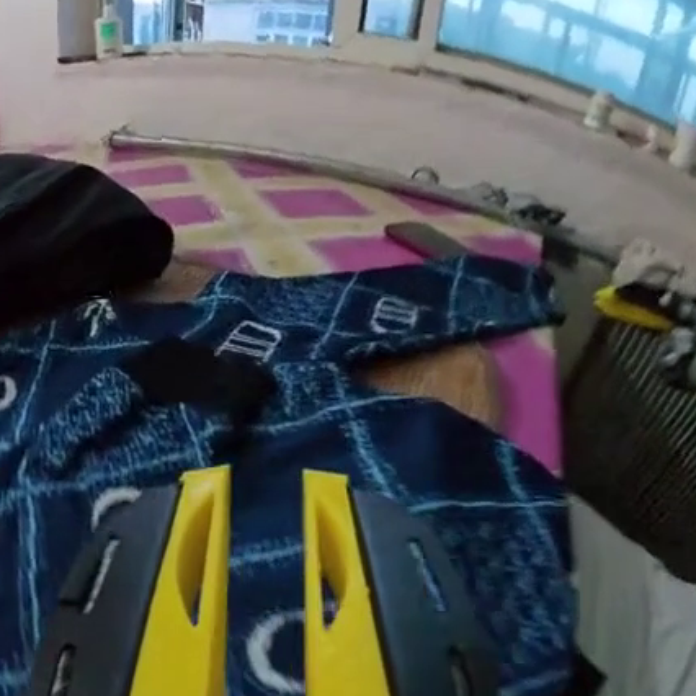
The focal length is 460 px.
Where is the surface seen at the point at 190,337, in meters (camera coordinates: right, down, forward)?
(-0.136, -0.013, 0.391)

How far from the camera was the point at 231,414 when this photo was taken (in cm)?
30.4

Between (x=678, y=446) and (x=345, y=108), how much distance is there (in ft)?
3.712

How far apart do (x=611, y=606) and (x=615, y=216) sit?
0.864 meters

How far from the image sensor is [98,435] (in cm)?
27.3

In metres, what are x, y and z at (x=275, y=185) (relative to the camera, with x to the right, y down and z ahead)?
(-0.138, -0.338, 0.934)

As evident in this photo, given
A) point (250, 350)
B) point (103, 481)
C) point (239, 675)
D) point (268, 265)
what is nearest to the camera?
point (239, 675)

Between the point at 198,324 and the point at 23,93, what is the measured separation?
1516mm

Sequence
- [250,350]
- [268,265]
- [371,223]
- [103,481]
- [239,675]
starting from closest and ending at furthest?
[239,675] < [103,481] < [250,350] < [268,265] < [371,223]

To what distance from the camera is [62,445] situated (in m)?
0.258

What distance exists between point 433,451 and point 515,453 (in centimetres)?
7.3

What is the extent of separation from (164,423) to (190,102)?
3.753 feet

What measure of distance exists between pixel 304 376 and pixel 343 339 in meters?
0.084

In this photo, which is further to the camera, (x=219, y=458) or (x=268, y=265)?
(x=268, y=265)

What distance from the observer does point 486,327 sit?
0.500m

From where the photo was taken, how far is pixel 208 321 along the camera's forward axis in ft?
1.379

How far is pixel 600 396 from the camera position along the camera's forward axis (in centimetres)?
107.6

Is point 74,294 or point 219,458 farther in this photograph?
point 74,294

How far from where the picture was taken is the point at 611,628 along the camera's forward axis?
0.385m

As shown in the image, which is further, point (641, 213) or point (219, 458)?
point (641, 213)

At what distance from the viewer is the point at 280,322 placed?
1.435 feet

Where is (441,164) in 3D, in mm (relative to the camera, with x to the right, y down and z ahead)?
(222, -429, 1052)

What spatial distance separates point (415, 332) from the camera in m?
0.450
